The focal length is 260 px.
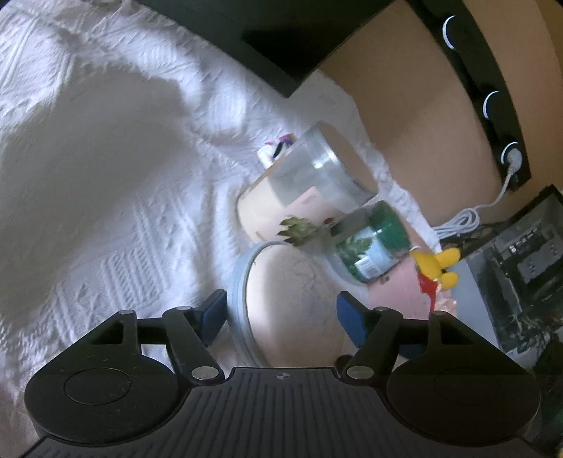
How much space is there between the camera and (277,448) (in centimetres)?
3.8

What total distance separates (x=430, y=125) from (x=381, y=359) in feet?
1.463

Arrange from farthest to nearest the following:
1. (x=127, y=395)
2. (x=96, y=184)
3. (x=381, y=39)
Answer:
(x=381, y=39) > (x=96, y=184) > (x=127, y=395)

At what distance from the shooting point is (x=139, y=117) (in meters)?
0.181

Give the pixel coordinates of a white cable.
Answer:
[461, 222]

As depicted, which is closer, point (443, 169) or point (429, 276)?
point (429, 276)

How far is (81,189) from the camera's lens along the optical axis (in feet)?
0.409

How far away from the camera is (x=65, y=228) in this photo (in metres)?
0.108

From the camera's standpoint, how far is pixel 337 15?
168mm

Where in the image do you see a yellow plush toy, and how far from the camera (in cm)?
(438, 266), 37.6 cm

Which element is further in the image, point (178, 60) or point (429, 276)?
point (429, 276)

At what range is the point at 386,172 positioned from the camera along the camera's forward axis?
442 millimetres

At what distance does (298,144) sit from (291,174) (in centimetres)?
2.4

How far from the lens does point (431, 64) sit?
0.298m

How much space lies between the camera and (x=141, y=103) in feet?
0.596

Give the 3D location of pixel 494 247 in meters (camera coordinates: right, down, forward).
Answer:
(0.515, 0.034, 0.487)

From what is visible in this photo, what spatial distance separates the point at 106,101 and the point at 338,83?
31.2 cm

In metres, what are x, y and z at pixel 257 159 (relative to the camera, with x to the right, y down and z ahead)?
(-0.029, -0.081, 0.280)

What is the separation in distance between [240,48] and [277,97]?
99mm
